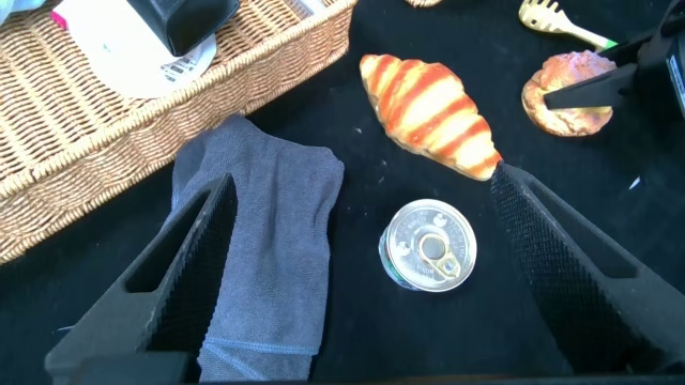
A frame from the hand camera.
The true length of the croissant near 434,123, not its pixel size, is 124 millimeters.
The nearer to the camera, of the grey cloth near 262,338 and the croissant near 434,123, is the grey cloth.
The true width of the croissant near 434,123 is 72 millimeters.
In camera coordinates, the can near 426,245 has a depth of 247 millimeters.
